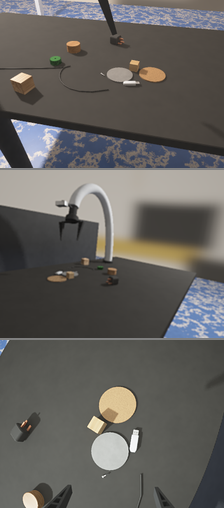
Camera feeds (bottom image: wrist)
* **the coaster located at [109, 451] ↔ the cube located at [97, 425] distance (millimetres):** 67
* **the bolt located at [103, 476] depth (millimetres):** 359
* **depth at the plug located at [134, 441] (millimetres):** 353
* **the surface at [150, 499] ↔ the cylinder located at [33, 500] distance (millimetres):** 300
* **the bolt located at [103, 476]–the surface at [105, 416] distance (millimetres):** 141
* **point-to-point distance the surface at [145, 507]–the plug located at [134, 441] (millimetres):** 162
